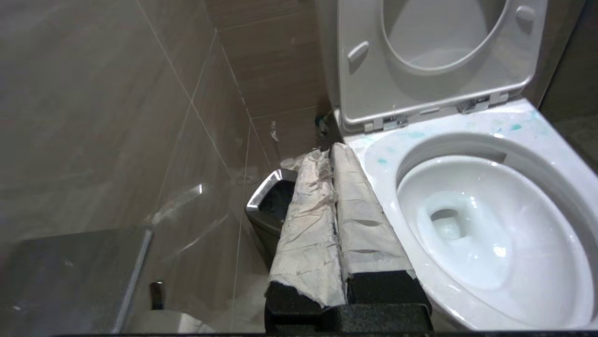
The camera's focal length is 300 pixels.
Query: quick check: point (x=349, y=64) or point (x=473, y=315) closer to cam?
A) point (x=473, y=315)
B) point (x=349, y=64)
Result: A
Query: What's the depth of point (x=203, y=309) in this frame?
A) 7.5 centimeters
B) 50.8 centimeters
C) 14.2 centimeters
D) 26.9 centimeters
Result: B
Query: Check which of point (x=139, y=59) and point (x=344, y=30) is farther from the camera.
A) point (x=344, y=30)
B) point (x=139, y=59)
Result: A
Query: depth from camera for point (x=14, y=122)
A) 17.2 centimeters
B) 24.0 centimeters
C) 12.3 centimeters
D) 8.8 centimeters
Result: B
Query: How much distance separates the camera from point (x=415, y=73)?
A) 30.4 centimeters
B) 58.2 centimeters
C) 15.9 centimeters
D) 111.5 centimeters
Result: B
